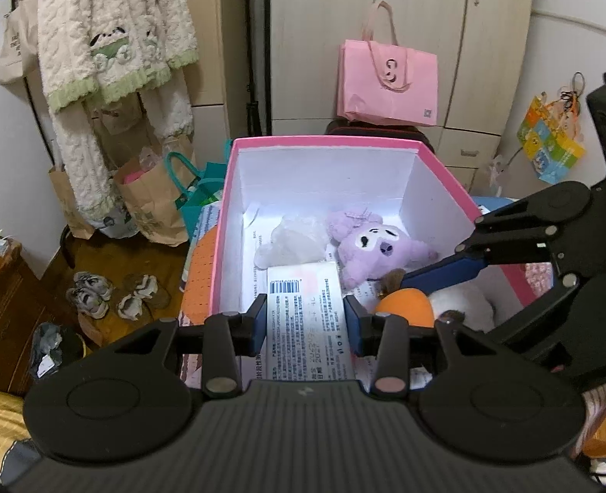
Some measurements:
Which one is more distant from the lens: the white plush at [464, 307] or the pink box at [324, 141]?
the pink box
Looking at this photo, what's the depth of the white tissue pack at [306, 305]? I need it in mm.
136 mm
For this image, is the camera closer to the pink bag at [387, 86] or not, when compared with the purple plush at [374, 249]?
no
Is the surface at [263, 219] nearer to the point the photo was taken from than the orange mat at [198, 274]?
no
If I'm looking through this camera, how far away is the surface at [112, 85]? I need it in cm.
50.6 cm
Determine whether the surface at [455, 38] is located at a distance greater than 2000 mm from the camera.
no
